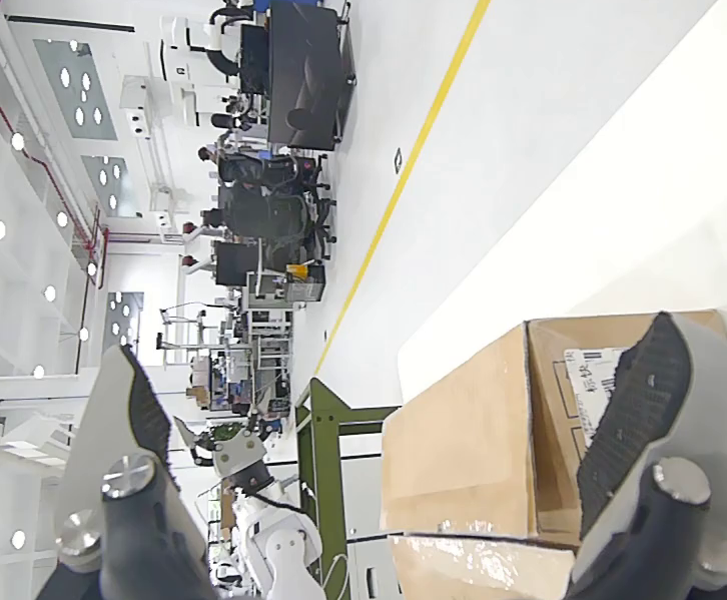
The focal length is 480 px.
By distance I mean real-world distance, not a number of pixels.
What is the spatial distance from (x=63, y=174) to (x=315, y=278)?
14.881 ft

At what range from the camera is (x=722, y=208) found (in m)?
0.307

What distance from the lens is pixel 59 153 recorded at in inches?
271.33

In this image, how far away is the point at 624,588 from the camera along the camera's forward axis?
0.059 meters

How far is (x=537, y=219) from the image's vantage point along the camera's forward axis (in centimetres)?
52.4

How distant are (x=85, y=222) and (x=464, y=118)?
674.9 cm

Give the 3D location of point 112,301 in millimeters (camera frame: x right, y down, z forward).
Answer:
(-3618, 25, 7030)

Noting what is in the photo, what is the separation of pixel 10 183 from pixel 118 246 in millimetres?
1462

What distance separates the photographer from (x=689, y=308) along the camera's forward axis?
1.098 feet

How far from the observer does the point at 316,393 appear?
3.301ft

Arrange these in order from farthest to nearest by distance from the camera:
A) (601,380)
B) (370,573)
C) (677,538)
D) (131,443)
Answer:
(370,573), (601,380), (131,443), (677,538)

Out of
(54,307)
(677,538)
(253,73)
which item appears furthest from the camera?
(54,307)

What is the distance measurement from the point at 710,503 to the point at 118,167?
313.73 inches

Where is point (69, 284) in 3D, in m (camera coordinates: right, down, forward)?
(-4.278, -0.207, 7.117)

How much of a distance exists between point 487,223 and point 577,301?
4.947 feet

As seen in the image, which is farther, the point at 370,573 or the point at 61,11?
the point at 61,11

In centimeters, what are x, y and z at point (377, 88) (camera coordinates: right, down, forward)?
(7.2, -141.9, 325.2)

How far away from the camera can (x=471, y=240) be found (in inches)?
80.35

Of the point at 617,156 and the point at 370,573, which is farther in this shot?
the point at 370,573

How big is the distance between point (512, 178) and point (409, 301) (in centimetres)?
116.0

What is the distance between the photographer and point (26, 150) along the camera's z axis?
21.563 ft

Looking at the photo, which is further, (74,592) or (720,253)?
(720,253)

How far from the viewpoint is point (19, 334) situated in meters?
6.225
